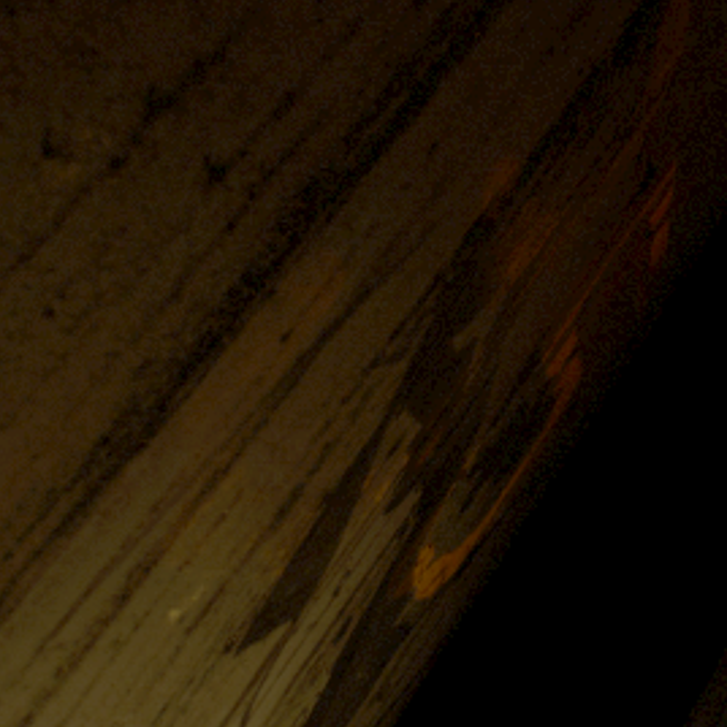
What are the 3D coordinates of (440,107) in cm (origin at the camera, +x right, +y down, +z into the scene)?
(6, -19, 61)

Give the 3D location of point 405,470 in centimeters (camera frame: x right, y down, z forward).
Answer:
(6, 12, 106)

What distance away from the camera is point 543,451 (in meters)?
1.75

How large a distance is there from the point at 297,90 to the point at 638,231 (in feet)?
3.35

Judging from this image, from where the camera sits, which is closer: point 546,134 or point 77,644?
point 77,644

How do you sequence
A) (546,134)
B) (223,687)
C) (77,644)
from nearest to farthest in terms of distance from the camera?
(77,644), (546,134), (223,687)

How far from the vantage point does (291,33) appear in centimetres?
45

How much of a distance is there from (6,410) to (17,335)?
0.15 feet

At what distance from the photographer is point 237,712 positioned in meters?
1.06

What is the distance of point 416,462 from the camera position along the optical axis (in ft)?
3.54

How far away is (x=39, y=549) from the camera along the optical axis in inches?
22.3

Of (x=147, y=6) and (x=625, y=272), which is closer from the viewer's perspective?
(x=147, y=6)

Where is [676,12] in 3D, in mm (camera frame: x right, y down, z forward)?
(359, -403, 905)

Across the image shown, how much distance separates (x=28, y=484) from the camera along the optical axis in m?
0.52

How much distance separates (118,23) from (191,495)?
15.2 inches

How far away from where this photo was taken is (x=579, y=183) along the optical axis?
38.3 inches

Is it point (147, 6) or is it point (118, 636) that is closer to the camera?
point (147, 6)

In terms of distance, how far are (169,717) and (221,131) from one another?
0.62 metres

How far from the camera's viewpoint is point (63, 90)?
37 centimetres

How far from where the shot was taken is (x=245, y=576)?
0.85m

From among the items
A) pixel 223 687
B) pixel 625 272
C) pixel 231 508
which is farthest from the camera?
pixel 625 272

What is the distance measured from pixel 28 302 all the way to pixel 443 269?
43cm

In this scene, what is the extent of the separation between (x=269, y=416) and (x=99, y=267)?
27 cm
